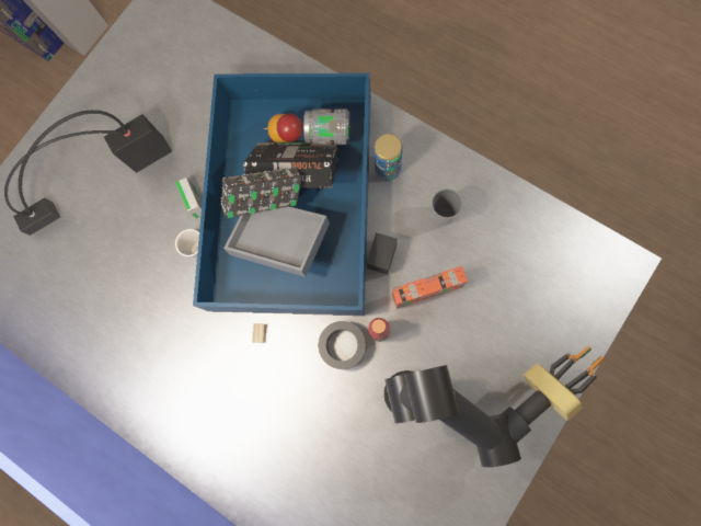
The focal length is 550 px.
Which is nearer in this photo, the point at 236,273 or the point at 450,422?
the point at 450,422

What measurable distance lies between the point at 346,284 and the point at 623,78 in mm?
1823

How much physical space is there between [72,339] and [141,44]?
0.85 metres

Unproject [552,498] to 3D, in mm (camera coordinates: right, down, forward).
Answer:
(773, 899, 2123)

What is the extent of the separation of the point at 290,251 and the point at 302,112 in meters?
0.42

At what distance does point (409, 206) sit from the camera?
1.44 meters

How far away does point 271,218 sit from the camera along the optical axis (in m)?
1.40

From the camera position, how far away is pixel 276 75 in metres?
1.41

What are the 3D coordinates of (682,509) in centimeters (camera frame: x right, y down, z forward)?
(124.9, 92.4, 208.4)

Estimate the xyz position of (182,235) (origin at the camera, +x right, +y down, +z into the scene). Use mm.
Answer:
(-422, -70, 1391)

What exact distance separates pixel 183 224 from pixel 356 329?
54.7 centimetres

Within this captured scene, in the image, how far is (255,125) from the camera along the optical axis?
1.52 meters

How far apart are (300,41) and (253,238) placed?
1558mm

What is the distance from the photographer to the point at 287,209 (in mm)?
1372

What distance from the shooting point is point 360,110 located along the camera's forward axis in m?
1.50

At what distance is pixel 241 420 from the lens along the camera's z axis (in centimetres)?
136.2

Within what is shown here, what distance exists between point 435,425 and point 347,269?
0.44 metres

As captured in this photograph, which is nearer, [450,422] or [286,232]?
[450,422]

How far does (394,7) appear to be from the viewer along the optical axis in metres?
2.60

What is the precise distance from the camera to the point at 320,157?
1347 millimetres
